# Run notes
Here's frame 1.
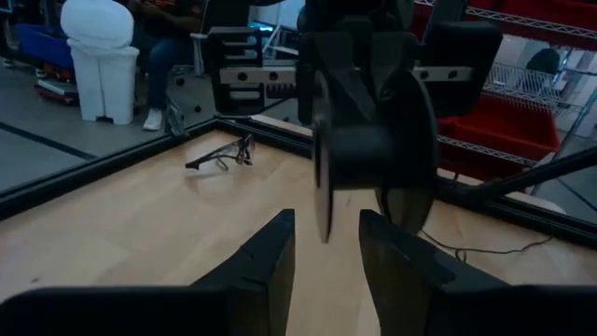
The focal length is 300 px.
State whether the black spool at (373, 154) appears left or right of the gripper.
right

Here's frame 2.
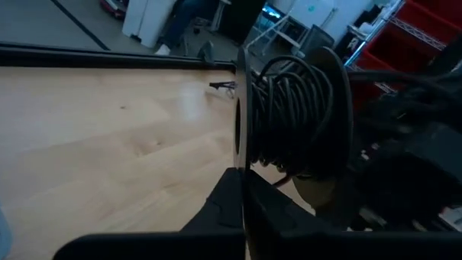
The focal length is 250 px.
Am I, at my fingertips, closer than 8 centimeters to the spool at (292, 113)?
yes

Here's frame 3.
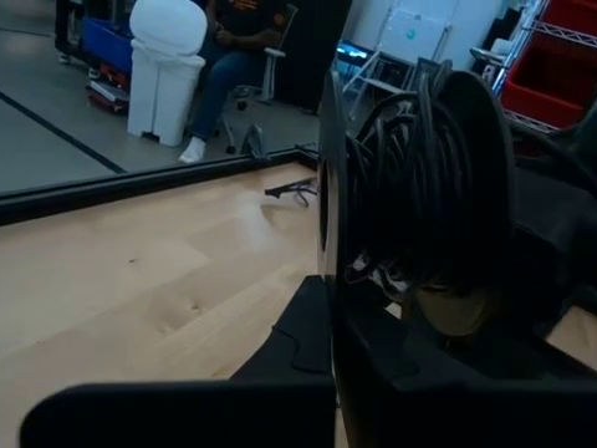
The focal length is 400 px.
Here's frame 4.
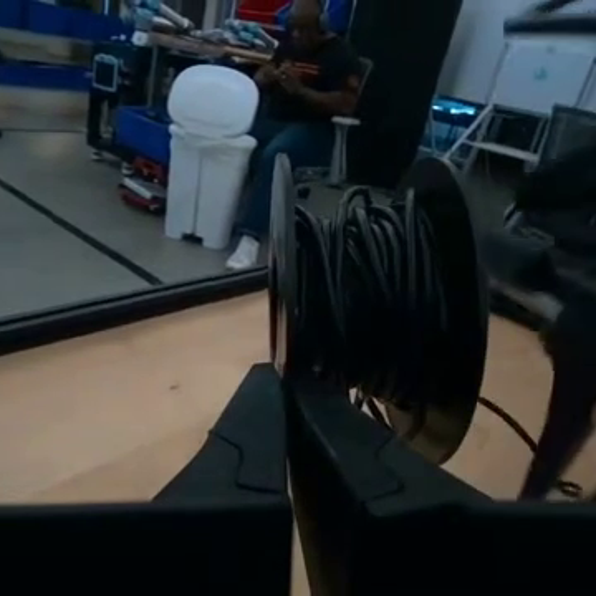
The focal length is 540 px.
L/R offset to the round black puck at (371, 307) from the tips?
right: 1.9 centimeters

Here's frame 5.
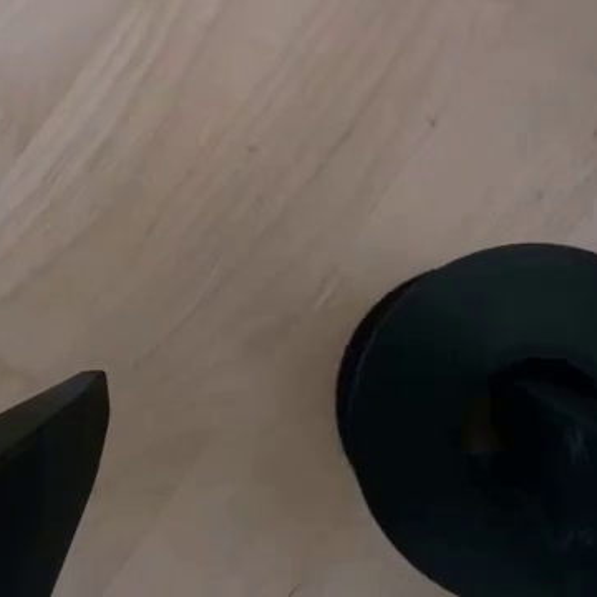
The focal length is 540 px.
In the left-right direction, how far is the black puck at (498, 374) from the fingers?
right: 3.7 centimeters

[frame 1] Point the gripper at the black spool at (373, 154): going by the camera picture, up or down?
up

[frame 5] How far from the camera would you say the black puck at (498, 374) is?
10.3 centimeters

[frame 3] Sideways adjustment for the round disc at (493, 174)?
right: 4.0 centimeters

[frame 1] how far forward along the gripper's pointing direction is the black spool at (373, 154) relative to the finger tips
1.4 centimeters

